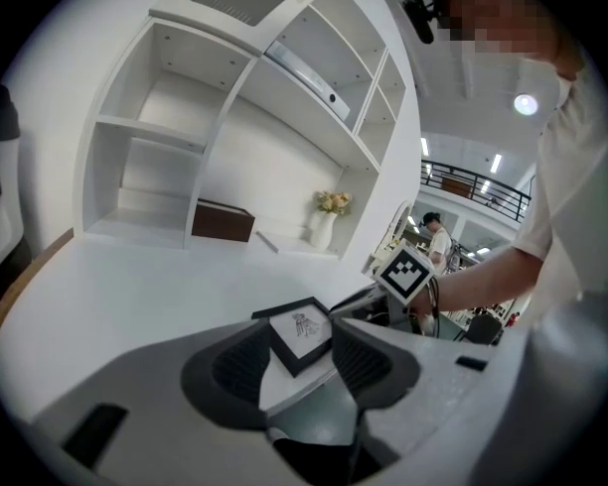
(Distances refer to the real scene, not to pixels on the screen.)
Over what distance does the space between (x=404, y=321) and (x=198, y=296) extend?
326mm

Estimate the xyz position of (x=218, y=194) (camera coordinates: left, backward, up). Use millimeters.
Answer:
(325, -511, 184)

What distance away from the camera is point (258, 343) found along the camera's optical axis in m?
0.090

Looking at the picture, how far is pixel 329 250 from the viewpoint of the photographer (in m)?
0.832

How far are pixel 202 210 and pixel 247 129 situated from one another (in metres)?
0.356

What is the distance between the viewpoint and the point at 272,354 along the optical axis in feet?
0.552

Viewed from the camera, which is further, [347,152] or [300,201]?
[300,201]

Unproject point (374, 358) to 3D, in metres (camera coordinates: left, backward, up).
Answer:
(-0.037, -0.063, -0.061)

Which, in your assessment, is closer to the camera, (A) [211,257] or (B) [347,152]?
(A) [211,257]

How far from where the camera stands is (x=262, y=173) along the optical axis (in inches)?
22.99

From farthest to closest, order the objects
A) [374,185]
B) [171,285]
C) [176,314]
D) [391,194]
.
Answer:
[391,194], [374,185], [171,285], [176,314]

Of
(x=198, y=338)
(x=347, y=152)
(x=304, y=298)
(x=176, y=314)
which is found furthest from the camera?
(x=347, y=152)

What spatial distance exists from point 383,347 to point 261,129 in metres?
0.697

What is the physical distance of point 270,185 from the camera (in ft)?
2.066

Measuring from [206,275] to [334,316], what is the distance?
262mm

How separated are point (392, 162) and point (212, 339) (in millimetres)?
1518

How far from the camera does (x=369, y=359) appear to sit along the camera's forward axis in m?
0.066

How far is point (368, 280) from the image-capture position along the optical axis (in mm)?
625

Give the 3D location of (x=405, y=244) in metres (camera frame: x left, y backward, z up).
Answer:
(-0.145, -0.189, -0.002)

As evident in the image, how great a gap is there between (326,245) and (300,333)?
1.965ft

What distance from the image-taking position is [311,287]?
39.3 cm

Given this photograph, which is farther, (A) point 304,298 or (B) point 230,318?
(A) point 304,298

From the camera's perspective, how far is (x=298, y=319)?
0.242m
